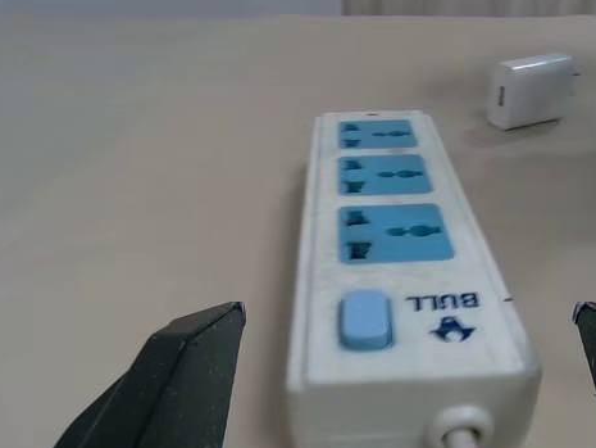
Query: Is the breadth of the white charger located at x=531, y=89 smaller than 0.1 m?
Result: yes
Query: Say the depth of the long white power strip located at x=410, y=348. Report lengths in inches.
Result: 4.5 in
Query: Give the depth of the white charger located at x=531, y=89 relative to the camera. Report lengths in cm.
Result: 29.8 cm
